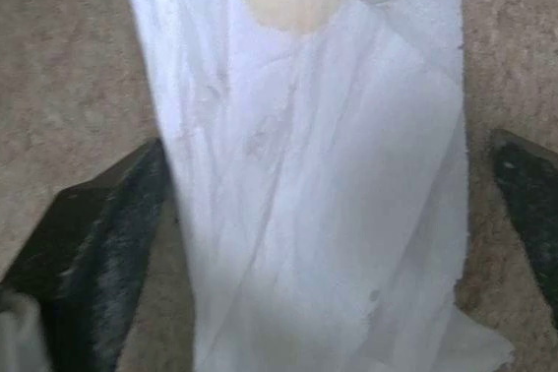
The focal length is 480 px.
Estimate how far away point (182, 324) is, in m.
0.136
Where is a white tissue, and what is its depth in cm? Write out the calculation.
Pixel: (319, 193)
Edge pixels: (170, 169), (464, 123)
Apparent size = √((464 - 170)² + (169 - 123)²) = 298 px
True size ≈ 8.0 cm
Depth = focal length · true size / apparent size = 480 · 8.0 / 298 = 12.9 cm
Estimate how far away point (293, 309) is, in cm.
12.3
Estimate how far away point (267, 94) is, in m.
0.129
